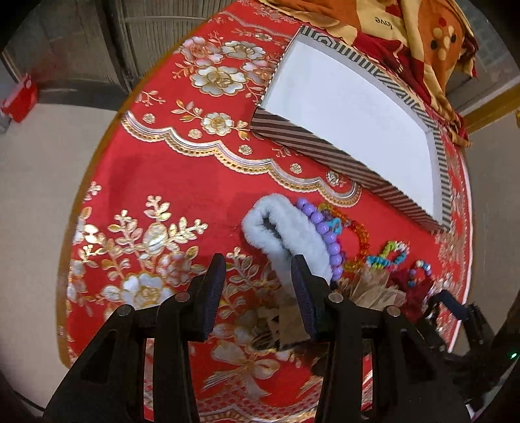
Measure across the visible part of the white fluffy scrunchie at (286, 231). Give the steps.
Actual span: about 3.9 cm
Edges: (268, 260), (313, 225)
Span in the image = sqrt((313 - 268)^2 + (260 - 225)^2) = 57 px
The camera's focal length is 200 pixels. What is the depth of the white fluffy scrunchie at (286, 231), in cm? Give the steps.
Distance = focal length * actual span / span in the image = 200 * 3.9 / 57 = 13.7 cm
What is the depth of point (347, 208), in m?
0.197
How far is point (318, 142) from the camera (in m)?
0.162
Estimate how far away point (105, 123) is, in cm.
88.7
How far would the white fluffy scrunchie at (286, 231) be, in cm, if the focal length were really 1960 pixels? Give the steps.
Distance = focal length * actual span / span in the image = 1960 * 3.9 / 57 = 134.1 cm
